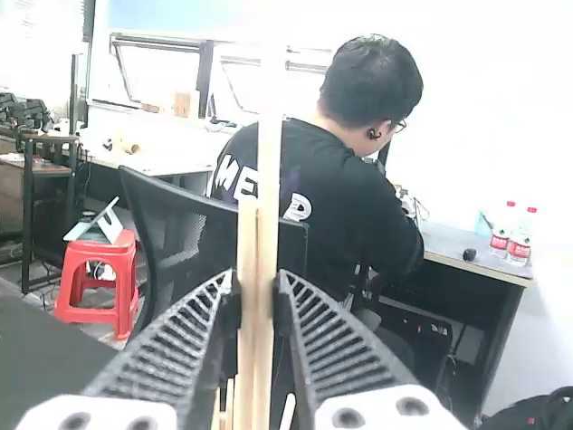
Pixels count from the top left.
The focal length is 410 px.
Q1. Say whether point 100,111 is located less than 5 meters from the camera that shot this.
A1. yes

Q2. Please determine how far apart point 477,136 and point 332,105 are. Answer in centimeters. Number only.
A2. 120.2

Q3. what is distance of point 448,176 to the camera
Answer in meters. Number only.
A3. 1.864

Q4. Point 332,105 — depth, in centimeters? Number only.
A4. 84.0

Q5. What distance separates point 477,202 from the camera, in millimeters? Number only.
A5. 1836

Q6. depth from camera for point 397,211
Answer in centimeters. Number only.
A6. 85.8

